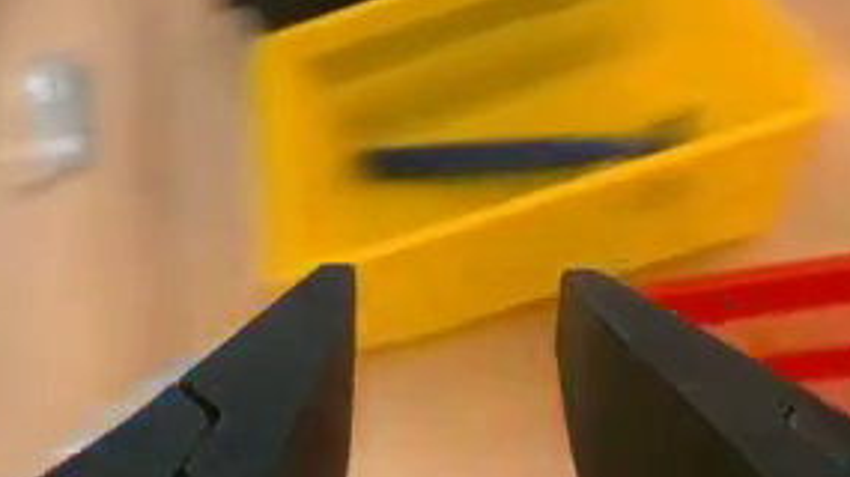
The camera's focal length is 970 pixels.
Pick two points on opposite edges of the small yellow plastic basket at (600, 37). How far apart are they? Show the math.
Real size ≈ 15.5 cm
Opposite edges: (265, 206), (797, 40)
Size in pixels = √((797 − 265)² + (206 − 40)²) = 557 px
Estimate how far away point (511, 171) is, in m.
0.326
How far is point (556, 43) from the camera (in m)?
0.347
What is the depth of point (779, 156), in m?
0.257
